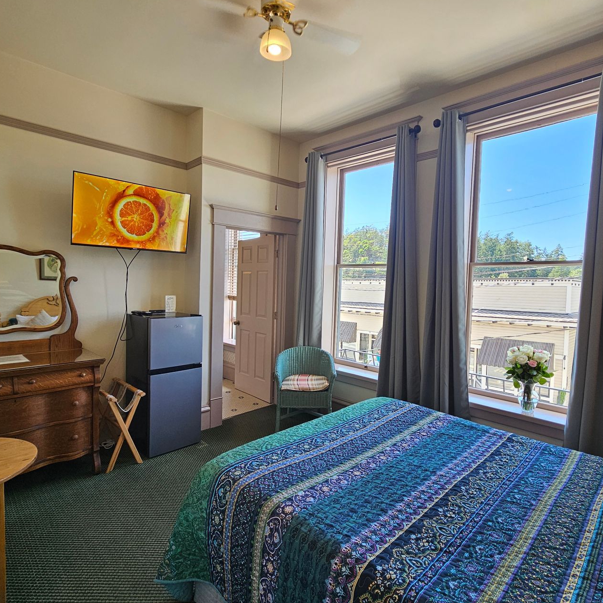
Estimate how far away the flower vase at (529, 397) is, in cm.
274.0
